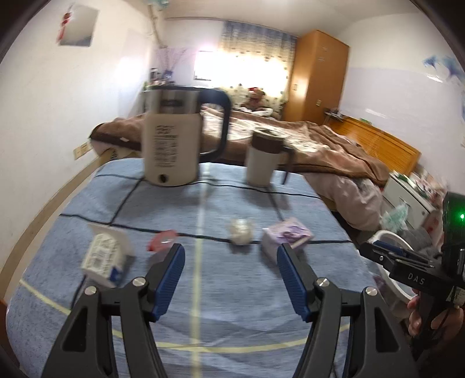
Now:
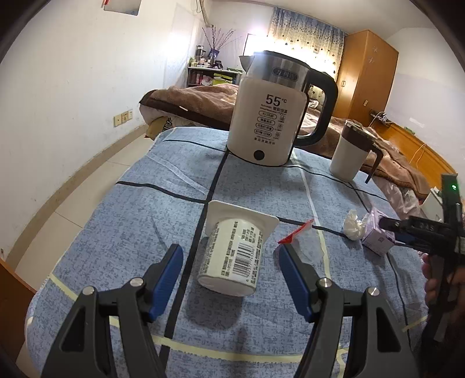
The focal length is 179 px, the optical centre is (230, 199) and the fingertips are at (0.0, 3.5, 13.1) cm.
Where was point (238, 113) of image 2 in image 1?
[144, 144]
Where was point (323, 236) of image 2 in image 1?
[202, 244]
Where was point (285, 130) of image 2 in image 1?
[182, 153]
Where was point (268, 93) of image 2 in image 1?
[158, 124]
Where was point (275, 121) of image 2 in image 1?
[168, 147]
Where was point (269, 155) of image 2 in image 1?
[172, 177]
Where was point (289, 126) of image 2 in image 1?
[185, 147]
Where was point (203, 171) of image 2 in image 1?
[115, 199]
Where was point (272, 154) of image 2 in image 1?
[175, 175]
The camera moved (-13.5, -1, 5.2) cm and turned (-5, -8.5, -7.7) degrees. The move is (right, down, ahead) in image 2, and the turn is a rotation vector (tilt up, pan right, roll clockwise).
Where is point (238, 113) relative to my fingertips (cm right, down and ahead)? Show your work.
Match in image 1: (144, 144)
Lens distortion: too large to triangulate
Estimated depth ≈ 30.8 cm
Right of the camera ≈ 1.6 cm
Down from the camera ≈ -16.3 cm
Offset = (right, down, depth) − fingertips = (1.6, -16.3, 30.8) − (0.0, 3.5, 13.1) = (1.6, -19.8, 17.7) cm
Between the fingers? no
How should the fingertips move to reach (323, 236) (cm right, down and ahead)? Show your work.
Match in image 1: (202, 244)
Lens distortion: too large to triangulate
Estimated depth ≈ 21.4 cm
Right of the camera ≈ 12.6 cm
Down from the camera ≈ 4.9 cm
Offset = (right, down, depth) − fingertips = (12.6, 4.9, 21.4) − (0.0, 3.5, 13.1) = (12.6, 1.4, 8.3) cm
Between the fingers? no
